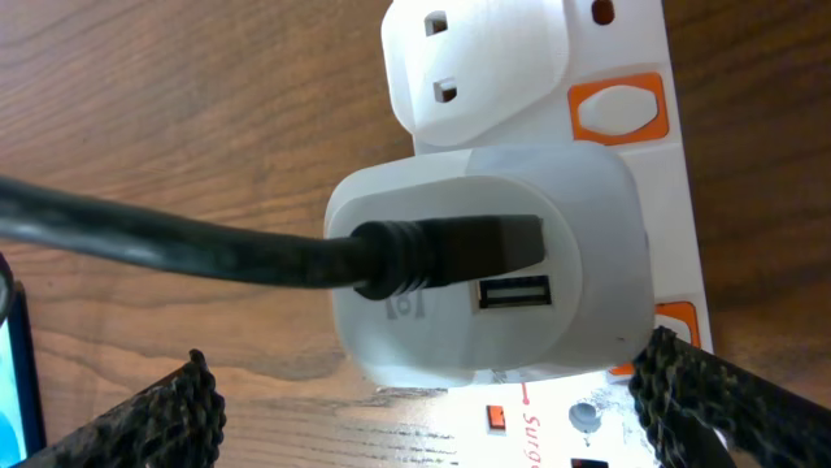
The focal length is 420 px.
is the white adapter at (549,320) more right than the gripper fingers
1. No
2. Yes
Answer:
2. Yes
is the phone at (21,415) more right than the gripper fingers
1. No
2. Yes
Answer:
1. No
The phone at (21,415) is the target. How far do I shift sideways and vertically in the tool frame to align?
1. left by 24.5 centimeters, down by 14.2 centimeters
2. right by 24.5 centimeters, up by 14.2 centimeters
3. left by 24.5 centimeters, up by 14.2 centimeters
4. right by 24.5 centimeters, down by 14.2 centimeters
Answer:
1. left by 24.5 centimeters, down by 14.2 centimeters
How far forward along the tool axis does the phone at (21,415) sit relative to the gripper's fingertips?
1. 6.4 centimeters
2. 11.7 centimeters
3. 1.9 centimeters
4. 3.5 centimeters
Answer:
2. 11.7 centimeters
